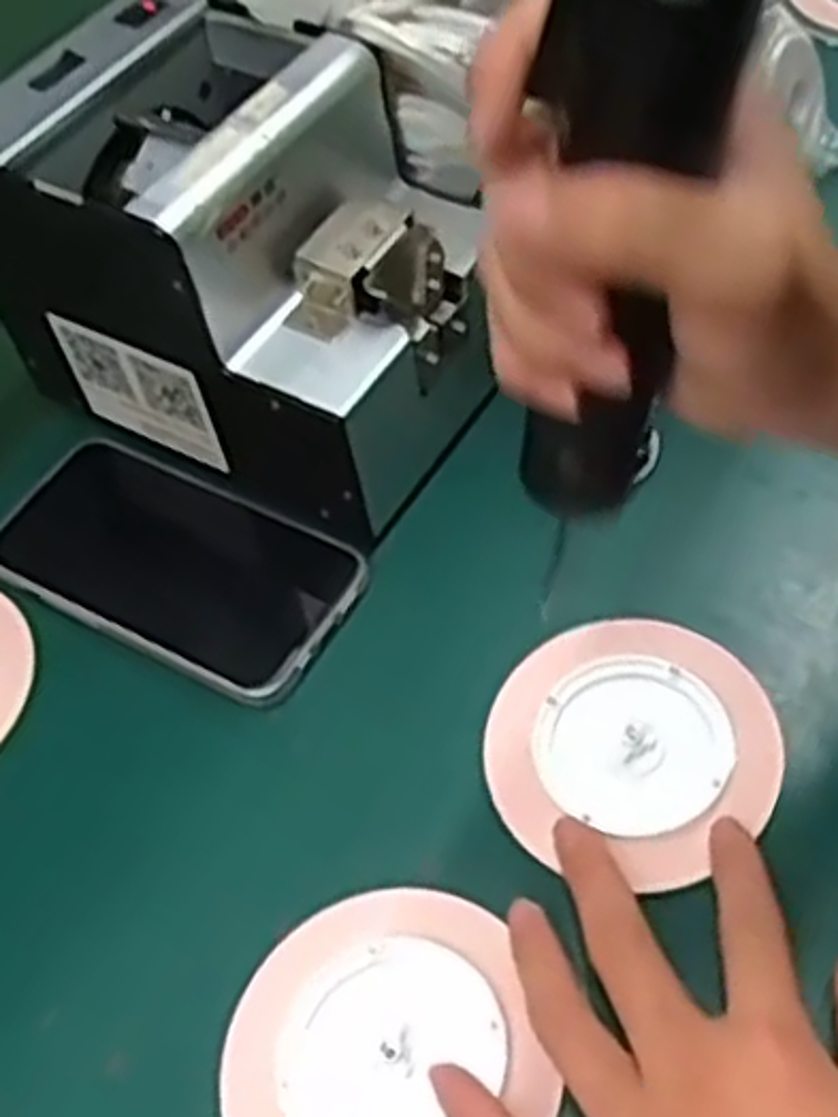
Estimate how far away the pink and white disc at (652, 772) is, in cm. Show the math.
Edge pixels: (481, 751), (786, 751)
True size ≈ 10.7 cm
Apparent size = 786 - 481 = 305 px
Focal length ≈ 1280 px
Depth = focal length · true size / apparent size = 1280 · 10.7 / 305 = 44.9 cm
